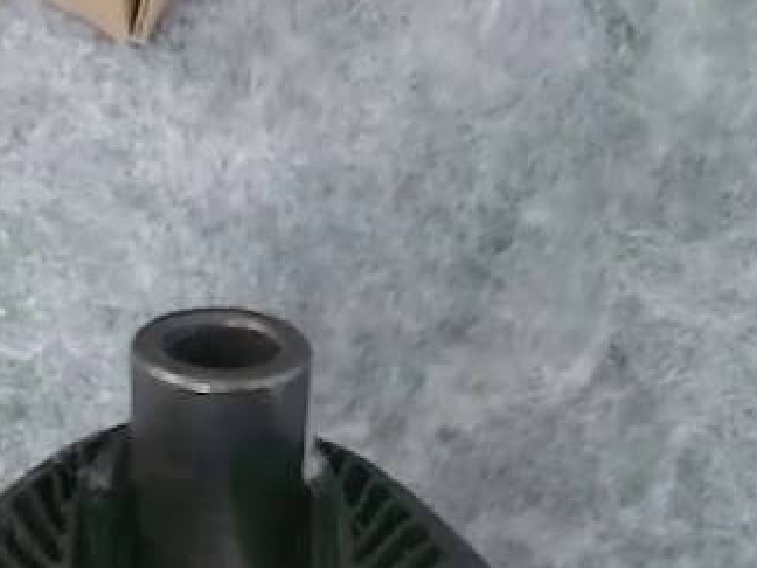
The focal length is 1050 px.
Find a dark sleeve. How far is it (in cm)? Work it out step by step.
Location: (216, 419)
Endpoints: (132, 488), (307, 488)
Size in pixels = 307 − 132 = 175 px
True size ≈ 2.0 cm
Distance = focal length × true size / size in pixels = 1050 × 2.0 / 175 = 12.0 cm
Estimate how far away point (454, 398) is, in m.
0.15
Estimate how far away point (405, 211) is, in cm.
15.1
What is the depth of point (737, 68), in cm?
15.7
